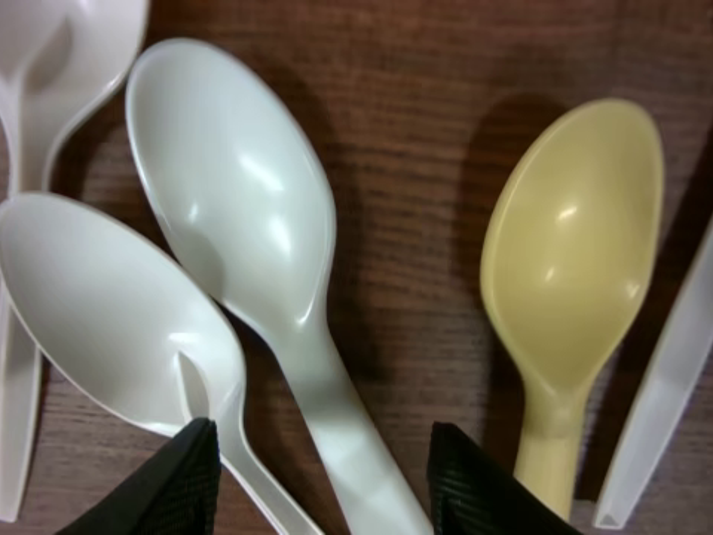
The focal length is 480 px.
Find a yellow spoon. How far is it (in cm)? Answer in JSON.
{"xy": [569, 247], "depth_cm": 8.9}
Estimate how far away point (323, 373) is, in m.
0.102
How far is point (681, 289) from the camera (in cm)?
10.3
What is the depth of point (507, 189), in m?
0.088
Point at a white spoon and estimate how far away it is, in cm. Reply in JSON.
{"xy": [134, 333], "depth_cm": 9.8}
